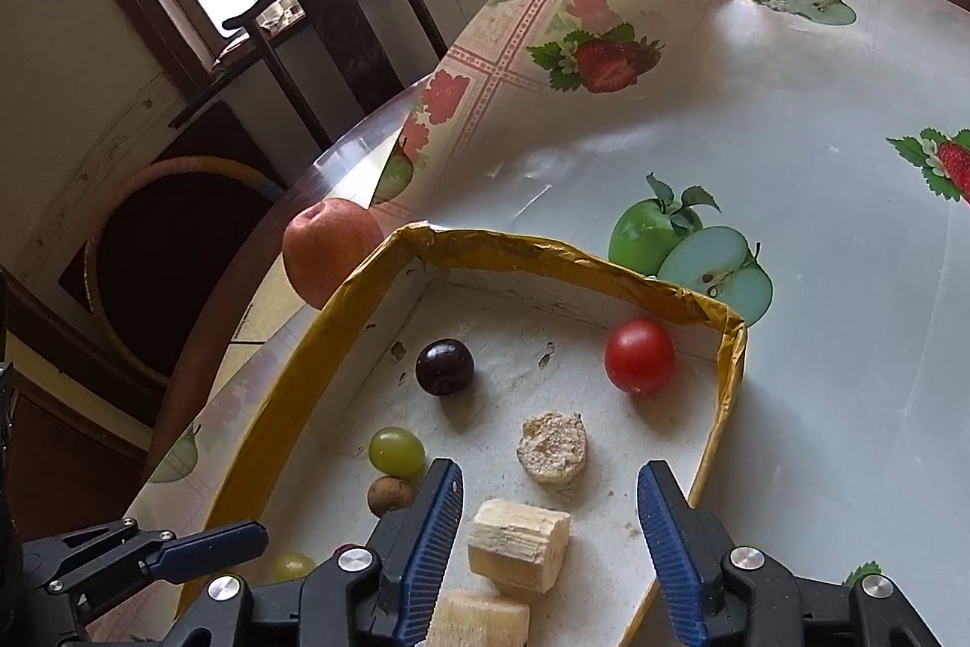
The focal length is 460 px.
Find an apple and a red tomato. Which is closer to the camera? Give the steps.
Apple: at (331, 235), depth ≈ 25.2 cm
Red tomato: at (641, 358), depth ≈ 18.4 cm
Depths: 18.4 < 25.2
Closer to the camera: red tomato
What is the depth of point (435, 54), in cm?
96.4
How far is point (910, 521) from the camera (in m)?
0.138
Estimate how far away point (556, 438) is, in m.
0.187
